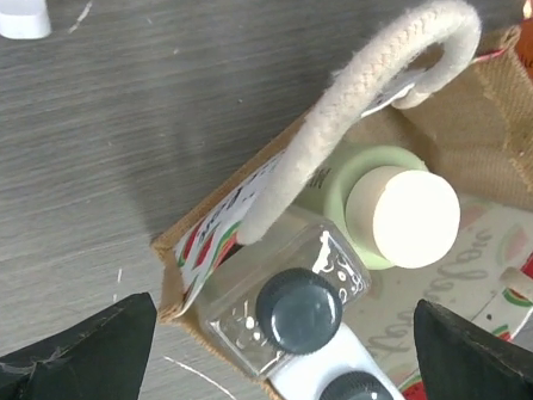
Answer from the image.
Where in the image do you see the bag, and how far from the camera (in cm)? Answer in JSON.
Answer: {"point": [506, 143], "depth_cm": 25.6}
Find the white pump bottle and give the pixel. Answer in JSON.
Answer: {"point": null}
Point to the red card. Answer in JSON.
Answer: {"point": null}
